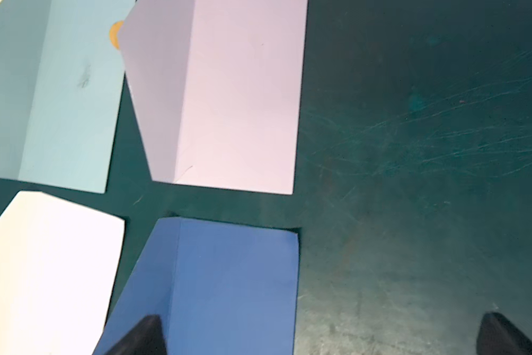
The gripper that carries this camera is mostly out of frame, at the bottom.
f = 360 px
The gap from the gripper tips to the paper at <211, 38> is around 11.1 inches.
